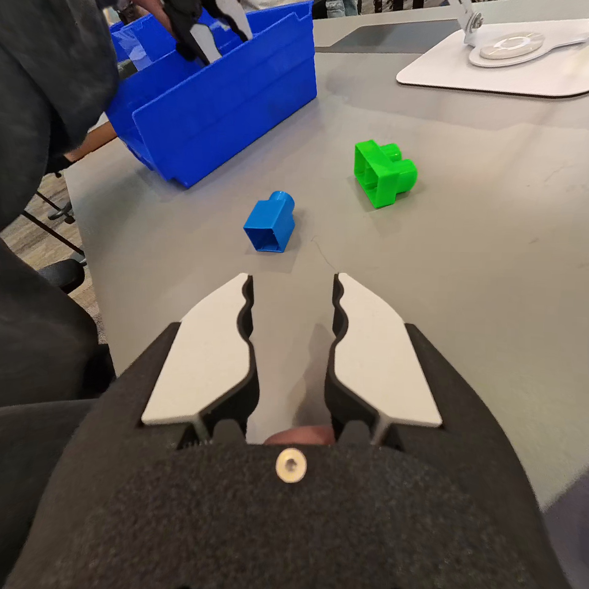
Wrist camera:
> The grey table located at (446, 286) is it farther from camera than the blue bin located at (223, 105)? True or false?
False.
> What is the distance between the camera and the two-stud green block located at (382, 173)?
Depth: 20.9 cm.
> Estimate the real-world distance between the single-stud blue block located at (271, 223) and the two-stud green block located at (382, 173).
approx 10.3 cm
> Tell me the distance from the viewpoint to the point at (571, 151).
The depth is 20.7 cm.
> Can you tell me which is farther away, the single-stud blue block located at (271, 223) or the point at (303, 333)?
The single-stud blue block located at (271, 223), I'd say.
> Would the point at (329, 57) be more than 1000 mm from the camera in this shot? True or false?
False.
